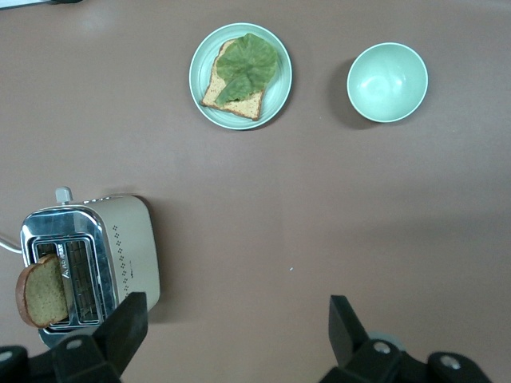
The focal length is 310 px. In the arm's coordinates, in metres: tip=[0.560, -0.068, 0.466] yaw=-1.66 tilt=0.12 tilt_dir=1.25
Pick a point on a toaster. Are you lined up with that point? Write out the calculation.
Toaster: at (100, 238)
Spot straight below the gripper: (280, 211)
Gap right in the picture ≈ -0.276 m
Gap up in the picture ≈ -0.023 m
Picture right, in the arm's axes = (cos(yaw), sin(yaw)) = (cos(-1.66), sin(-1.66)) = (-0.089, -0.996)
Picture up, in the arm's axes = (-sin(yaw), cos(yaw)) = (0.996, -0.089)
Move = gap right × picture right + gap up × picture up = -0.276 × (-0.089, -0.996) + (-0.023) × (0.996, -0.089) = (0.002, 0.277) m
Goal = tip + move = (0.560, -0.068) + (0.002, 0.277) = (0.562, 0.209) m
Distance to move = √(0.002² + 0.277²) = 0.277 m
Lined up (within 0.02 m)? 0.277 ≥ 0.02, so no
